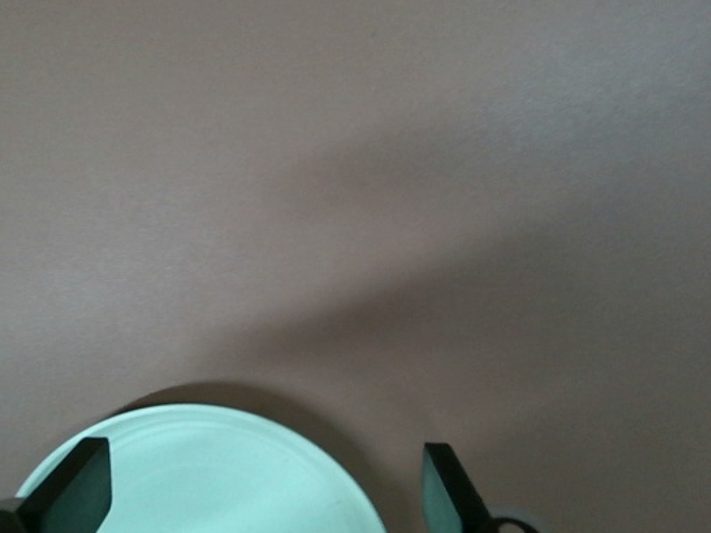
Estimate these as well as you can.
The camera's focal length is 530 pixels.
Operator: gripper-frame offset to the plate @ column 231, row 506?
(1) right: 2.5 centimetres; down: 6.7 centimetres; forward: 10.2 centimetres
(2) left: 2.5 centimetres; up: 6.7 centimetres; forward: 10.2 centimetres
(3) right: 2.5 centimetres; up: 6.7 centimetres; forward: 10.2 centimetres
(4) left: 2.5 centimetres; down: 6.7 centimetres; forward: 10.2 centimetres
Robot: 4
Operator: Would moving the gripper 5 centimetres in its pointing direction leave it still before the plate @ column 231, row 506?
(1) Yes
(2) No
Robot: 1
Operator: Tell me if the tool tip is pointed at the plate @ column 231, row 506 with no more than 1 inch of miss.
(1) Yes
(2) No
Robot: 2
